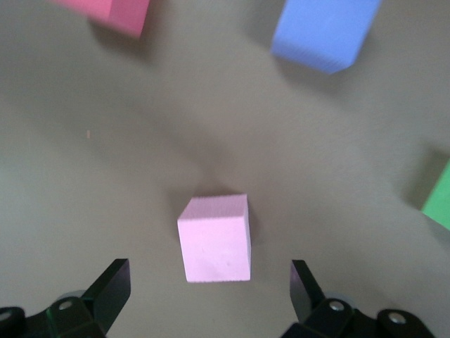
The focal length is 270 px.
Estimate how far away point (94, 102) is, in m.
0.28
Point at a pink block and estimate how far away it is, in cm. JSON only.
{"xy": [213, 223], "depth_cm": 23.1}
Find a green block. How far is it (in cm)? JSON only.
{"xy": [436, 207], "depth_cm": 25.6}
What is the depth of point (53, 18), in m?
0.27
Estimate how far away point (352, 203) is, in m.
0.28
